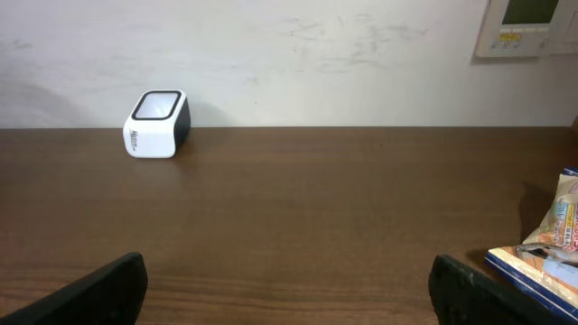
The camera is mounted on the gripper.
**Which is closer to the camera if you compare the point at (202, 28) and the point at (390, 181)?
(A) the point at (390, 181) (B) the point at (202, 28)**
(A)

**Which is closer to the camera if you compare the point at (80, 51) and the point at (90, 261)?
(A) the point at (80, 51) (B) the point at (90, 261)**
(B)

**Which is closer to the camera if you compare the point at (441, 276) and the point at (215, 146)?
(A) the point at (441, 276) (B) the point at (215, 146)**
(A)

